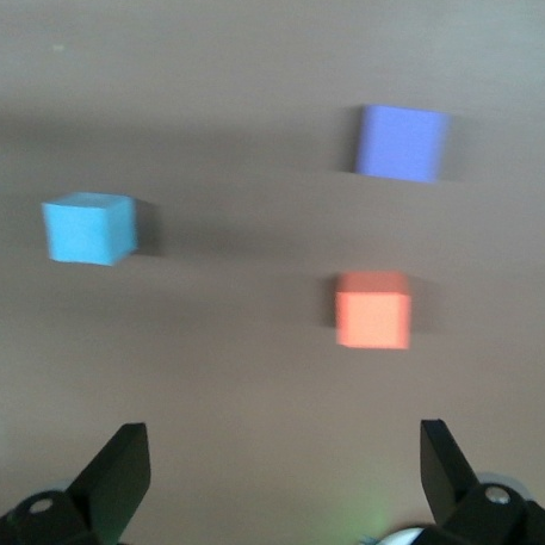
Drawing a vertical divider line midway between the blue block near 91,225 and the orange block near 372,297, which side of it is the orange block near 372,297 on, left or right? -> right
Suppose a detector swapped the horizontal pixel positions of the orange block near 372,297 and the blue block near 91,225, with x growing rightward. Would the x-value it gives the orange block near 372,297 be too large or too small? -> too small
